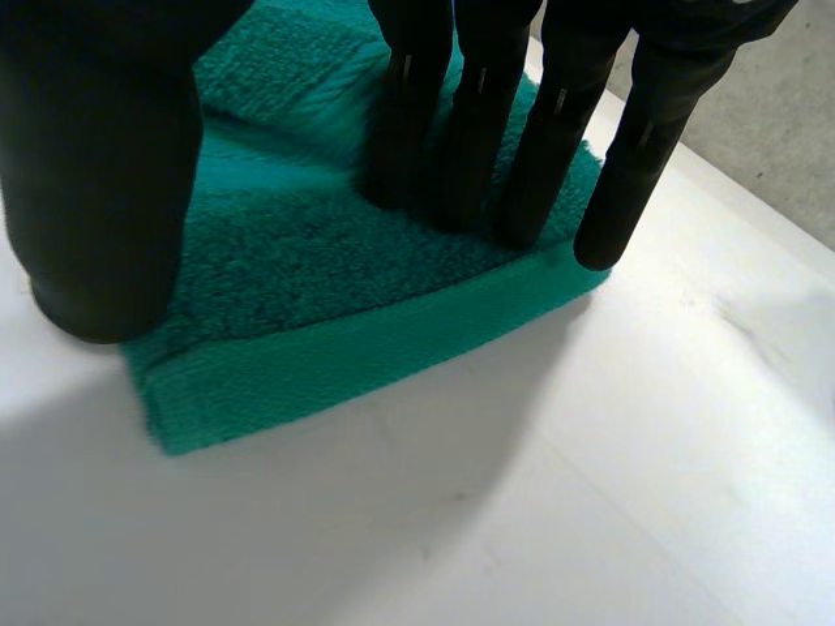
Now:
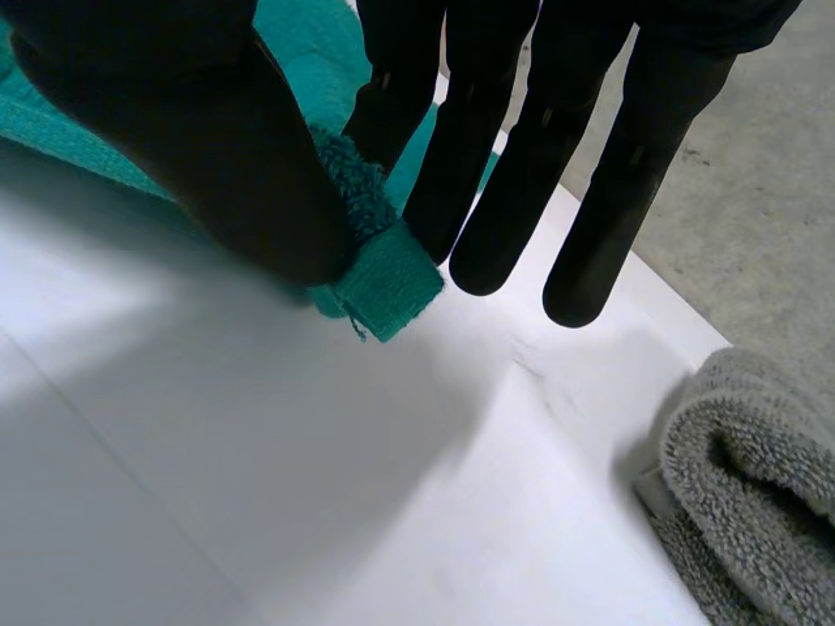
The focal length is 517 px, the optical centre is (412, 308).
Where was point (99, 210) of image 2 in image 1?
hidden
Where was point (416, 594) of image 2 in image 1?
[718, 504]
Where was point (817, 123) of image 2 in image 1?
out of view
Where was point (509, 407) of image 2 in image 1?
[733, 357]
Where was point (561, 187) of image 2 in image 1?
[698, 155]
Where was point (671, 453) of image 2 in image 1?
out of view
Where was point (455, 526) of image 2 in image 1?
[728, 454]
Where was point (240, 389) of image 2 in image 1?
[537, 337]
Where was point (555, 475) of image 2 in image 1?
[792, 418]
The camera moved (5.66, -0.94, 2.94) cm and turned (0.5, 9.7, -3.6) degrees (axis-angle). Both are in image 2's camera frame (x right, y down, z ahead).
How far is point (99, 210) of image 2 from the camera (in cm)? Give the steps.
Same point in image 1: hidden, so can't triangulate
Depth ≈ 15.2 cm
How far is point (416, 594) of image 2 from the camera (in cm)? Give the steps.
Same point in image 1: (718, 504)
Lens distortion: small
Corrected for the turn = (718, 504) rotated by (-0.5, -9.7, 3.6) degrees = (599, 509)
Disparity in x = 599 - 416 = 183 px
Pixels from centre = 599 - 412 = 187 px
Depth = (focal length · move right - pixels from centre · move ahead) / disparity = (517 · 5.66 - 187 · 2.94) / 183 = (2926.22 - 549.78) / 183 = 2376.44 / 183 = 13.0 cm
